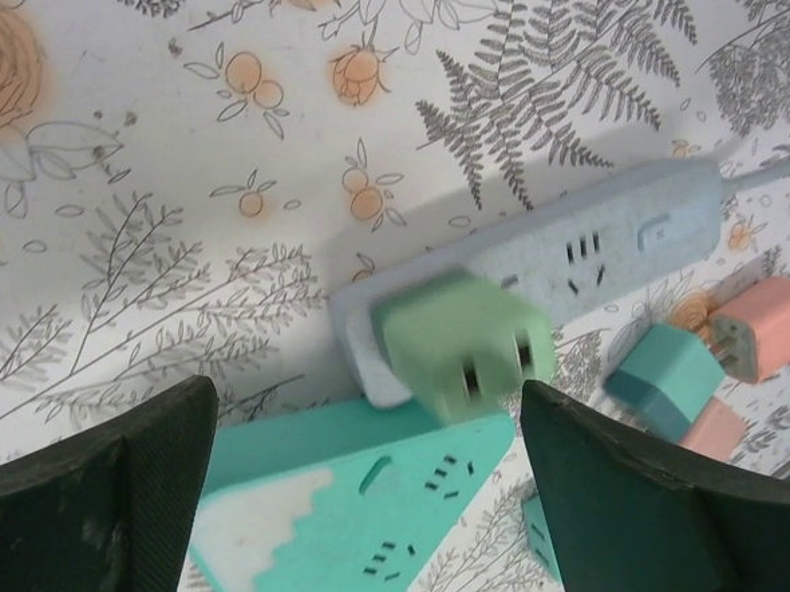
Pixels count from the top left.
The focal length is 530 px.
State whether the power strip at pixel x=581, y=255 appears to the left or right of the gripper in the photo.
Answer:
Right.
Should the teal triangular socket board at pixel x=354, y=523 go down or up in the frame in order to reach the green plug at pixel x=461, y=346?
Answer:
Up.
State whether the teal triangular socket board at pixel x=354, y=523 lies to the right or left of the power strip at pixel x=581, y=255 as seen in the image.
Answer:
Left.
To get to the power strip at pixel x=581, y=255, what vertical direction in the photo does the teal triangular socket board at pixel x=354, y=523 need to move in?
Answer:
Up.
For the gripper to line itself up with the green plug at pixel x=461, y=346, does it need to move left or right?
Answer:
Right.
